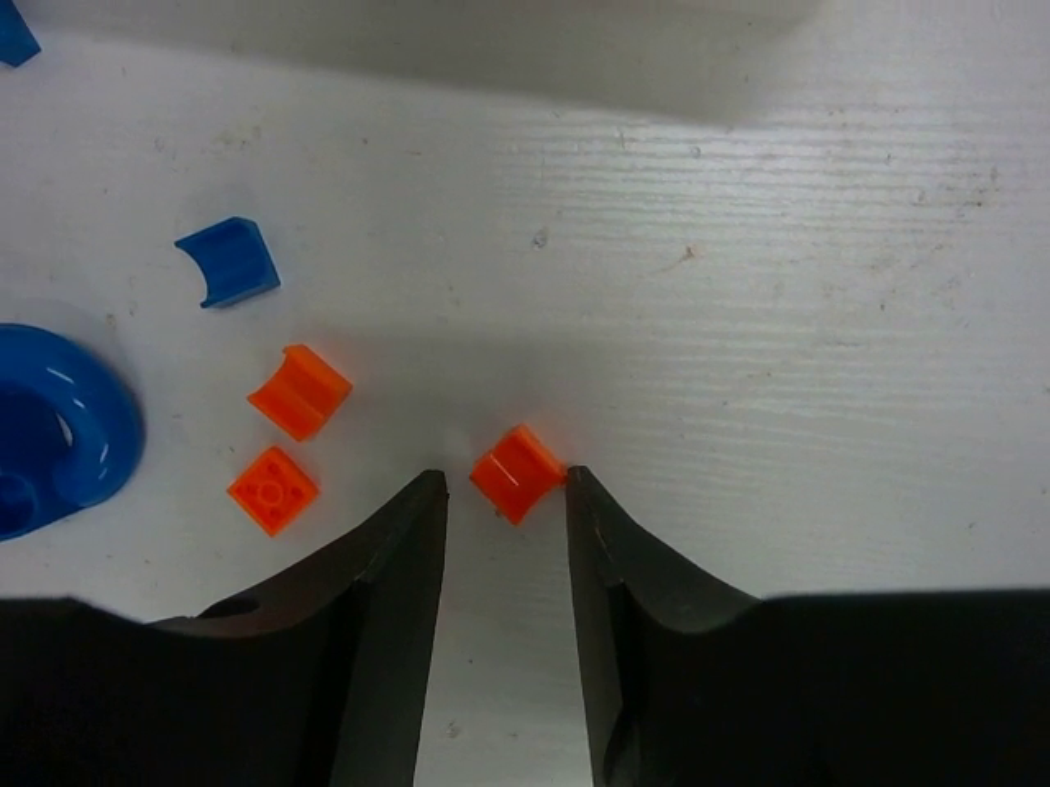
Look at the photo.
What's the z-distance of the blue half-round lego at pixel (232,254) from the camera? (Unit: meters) 0.145 meters
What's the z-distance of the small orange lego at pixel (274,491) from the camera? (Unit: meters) 0.156 meters
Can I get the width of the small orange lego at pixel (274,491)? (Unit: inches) 0.6 inches
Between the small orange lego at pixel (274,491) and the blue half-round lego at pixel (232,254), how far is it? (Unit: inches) 2.2 inches
